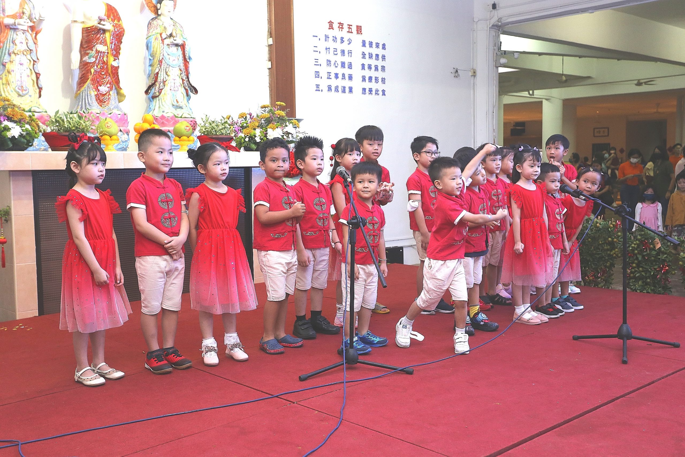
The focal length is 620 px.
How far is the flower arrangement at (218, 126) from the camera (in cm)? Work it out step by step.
Edges: (198, 125), (233, 125)
Real size ≈ 31.3 cm
Size in pixels = 233 - 198 = 35 px
Depth = focal length · real size / size in pixels = 620 · 31.3 / 35 = 554.5 cm
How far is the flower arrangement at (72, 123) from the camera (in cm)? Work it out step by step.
Edges: (45, 124), (92, 127)
Real size ≈ 34.8 cm
Size in pixels = √((92 - 45)² + (127 - 124)²) = 47 px
Depth = focal length · real size / size in pixels = 620 · 34.8 / 47 = 459.1 cm
